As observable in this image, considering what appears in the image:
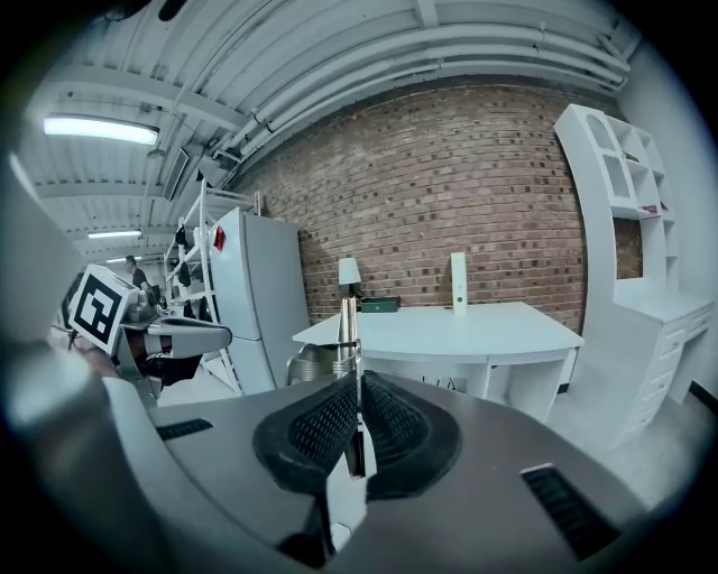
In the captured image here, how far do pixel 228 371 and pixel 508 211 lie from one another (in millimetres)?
2447

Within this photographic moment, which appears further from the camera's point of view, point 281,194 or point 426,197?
point 281,194

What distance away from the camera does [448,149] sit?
0.887 meters

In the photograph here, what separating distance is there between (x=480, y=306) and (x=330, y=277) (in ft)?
3.615

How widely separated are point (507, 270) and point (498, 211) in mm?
376

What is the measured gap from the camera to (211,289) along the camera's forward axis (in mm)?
1134

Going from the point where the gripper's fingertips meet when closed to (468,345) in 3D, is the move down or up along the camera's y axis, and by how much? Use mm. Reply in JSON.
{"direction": "down", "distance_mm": 157}

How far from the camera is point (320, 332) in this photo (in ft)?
2.800

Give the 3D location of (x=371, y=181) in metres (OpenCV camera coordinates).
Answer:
(0.082, -0.776, 1.130)

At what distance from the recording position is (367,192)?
1.157 metres

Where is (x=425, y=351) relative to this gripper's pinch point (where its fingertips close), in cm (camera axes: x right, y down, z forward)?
(23.2, 17.4, 43.8)

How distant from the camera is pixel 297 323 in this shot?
4.297 ft

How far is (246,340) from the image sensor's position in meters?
1.008

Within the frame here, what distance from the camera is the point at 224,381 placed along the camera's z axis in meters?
1.326

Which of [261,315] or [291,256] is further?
[291,256]

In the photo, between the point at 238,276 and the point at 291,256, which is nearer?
the point at 238,276

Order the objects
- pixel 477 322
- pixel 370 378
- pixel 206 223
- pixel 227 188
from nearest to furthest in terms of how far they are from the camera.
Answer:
pixel 370 378 → pixel 477 322 → pixel 206 223 → pixel 227 188

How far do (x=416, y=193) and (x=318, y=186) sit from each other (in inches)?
32.81

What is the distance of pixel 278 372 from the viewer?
42.35 inches

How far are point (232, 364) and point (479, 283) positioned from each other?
2002 mm

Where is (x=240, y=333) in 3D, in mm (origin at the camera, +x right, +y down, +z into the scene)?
(-847, 336, 1026)

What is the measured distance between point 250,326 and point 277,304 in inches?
9.81

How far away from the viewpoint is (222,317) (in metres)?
1.104

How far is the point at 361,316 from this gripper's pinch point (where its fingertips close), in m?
0.956

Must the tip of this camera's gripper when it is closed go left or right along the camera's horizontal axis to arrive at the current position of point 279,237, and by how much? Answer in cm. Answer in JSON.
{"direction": "left", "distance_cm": 60.6}

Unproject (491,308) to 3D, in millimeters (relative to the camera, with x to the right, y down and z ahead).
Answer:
(741, 129, 813)

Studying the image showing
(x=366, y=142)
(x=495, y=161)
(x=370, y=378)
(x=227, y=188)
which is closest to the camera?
(x=370, y=378)
